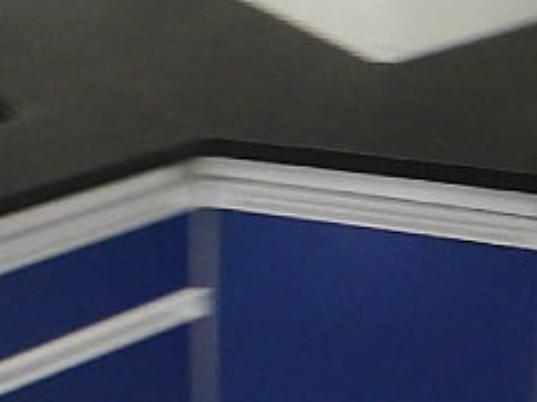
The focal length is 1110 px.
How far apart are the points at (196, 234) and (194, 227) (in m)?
0.009
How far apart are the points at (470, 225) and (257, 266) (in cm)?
23.6
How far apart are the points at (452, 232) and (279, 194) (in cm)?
18.9
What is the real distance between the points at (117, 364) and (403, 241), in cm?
36.9
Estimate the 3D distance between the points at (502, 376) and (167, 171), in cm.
43.2
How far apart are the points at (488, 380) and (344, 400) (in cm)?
16.8
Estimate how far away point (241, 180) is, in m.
1.200
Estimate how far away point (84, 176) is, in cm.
118.7
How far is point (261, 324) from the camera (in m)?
1.274
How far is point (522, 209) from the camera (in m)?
1.122
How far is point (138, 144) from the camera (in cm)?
116.3
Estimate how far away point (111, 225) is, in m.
1.229
